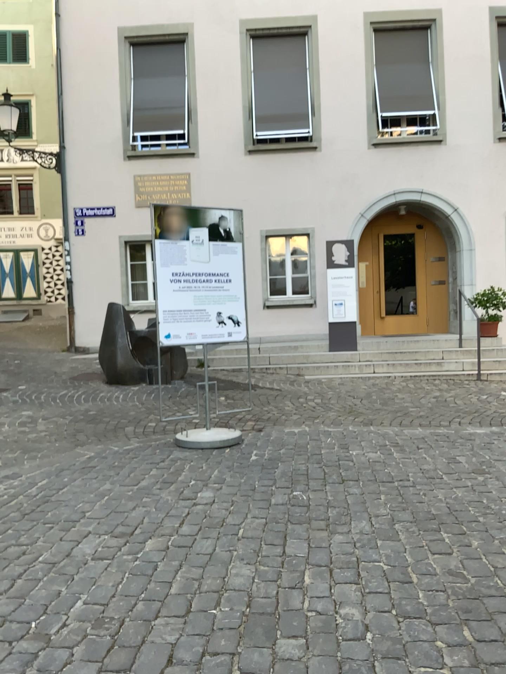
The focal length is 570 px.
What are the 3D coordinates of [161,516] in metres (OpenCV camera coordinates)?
(-0.52, 1.06, 3.22)

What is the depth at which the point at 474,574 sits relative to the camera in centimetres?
251

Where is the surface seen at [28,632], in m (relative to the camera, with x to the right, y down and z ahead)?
(-0.85, 1.15, 2.14)

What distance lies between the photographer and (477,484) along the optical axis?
365 cm

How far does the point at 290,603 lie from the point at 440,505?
140 cm

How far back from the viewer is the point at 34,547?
284 centimetres

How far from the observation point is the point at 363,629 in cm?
211

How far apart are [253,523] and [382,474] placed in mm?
1234

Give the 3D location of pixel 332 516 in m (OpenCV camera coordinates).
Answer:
(0.45, 1.05, 3.19)

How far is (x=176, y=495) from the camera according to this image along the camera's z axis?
358 centimetres

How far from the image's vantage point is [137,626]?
2.17m

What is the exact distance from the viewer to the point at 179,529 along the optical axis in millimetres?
3037

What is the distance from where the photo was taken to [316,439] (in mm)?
4871

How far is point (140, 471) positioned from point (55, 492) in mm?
638

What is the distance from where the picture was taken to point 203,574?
2.55 m
